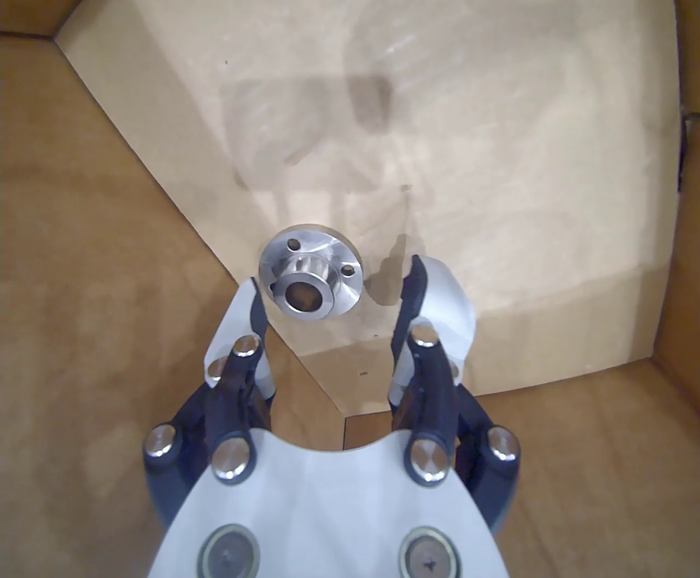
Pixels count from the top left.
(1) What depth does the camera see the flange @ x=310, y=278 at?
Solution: Around 120 millimeters.
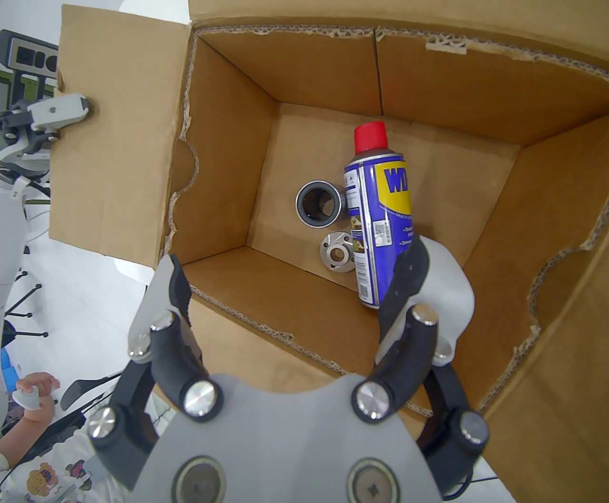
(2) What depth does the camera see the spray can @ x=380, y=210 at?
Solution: Around 225 millimeters.
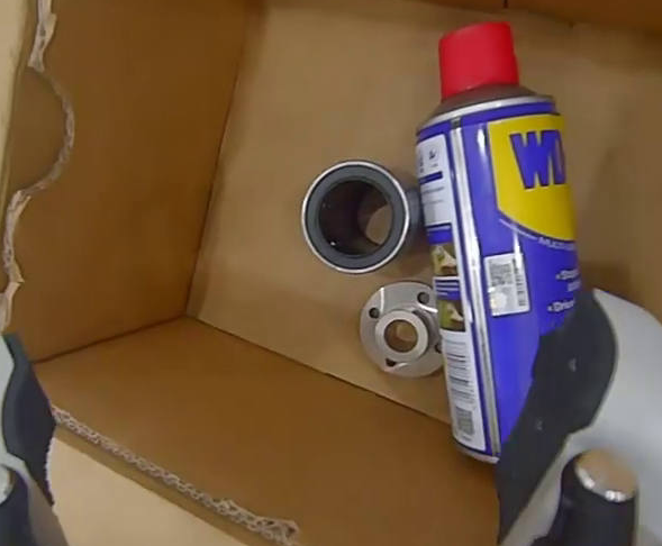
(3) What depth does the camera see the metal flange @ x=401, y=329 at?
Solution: Around 311 millimeters.
